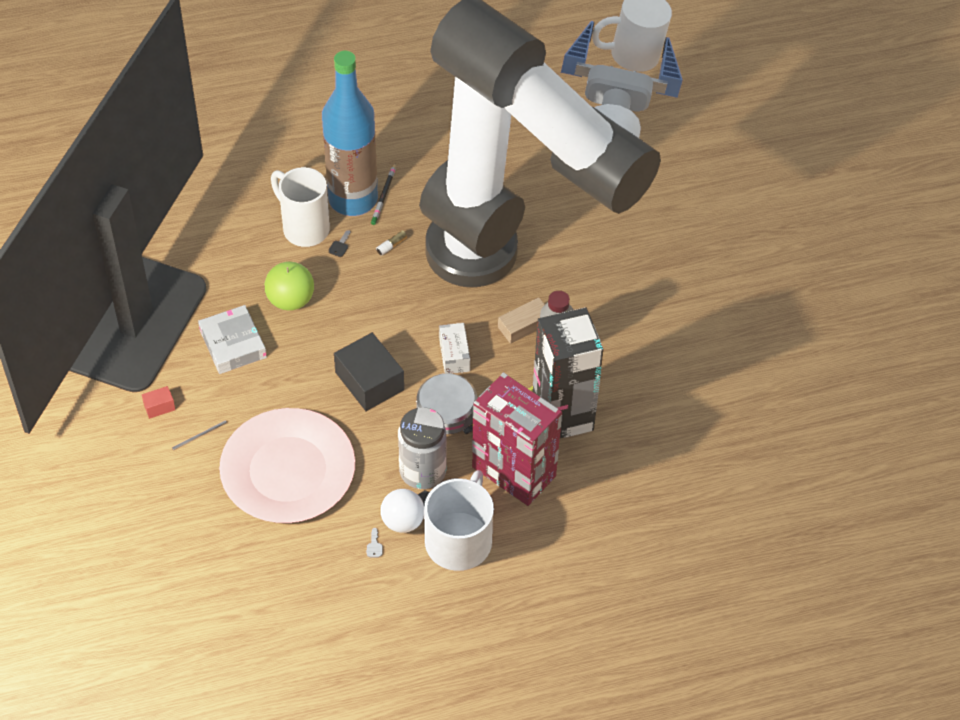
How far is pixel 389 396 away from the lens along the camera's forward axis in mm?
2726

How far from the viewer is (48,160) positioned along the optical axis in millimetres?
2975

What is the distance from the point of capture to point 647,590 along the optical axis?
8.407 feet

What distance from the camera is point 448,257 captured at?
9.299ft

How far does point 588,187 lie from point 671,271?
0.877 ft

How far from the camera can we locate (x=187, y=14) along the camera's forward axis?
3.160 m

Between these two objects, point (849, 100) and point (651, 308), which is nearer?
point (651, 308)

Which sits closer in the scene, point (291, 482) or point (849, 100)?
point (291, 482)

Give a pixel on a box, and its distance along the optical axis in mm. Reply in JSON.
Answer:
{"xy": [515, 438], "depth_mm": 2524}

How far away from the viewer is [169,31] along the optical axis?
261.5cm

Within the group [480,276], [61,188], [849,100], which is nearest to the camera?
[61,188]

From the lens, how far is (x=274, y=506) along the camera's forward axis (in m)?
2.616

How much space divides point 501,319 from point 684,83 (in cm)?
57.4

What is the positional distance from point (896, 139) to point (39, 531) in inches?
56.67

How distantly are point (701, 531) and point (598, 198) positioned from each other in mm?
479

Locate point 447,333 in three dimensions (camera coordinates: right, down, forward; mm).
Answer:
(-46, -38, 2755)

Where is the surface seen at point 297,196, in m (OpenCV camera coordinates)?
(-0.273, -0.245, 2.890)

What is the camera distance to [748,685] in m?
2.486
